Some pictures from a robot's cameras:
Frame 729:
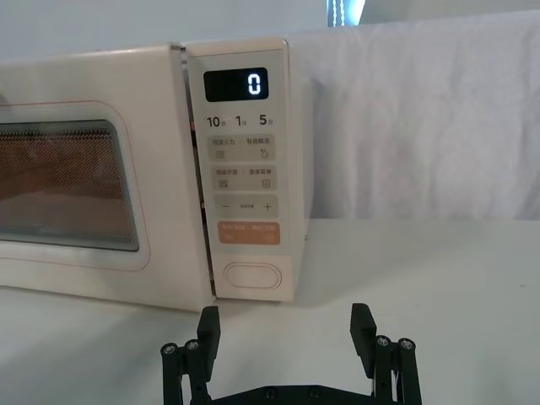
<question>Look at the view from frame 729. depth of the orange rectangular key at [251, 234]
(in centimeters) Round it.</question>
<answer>31cm.</answer>
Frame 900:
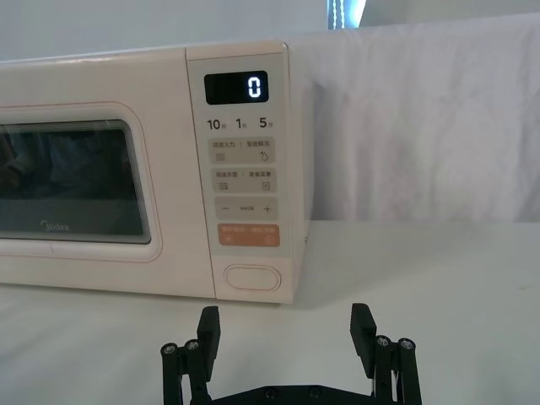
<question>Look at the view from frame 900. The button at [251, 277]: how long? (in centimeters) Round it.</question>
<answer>6cm.</answer>
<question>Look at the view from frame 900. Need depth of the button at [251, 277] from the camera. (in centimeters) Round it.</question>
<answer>32cm.</answer>
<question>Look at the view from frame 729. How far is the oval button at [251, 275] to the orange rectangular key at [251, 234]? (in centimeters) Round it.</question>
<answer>4cm.</answer>
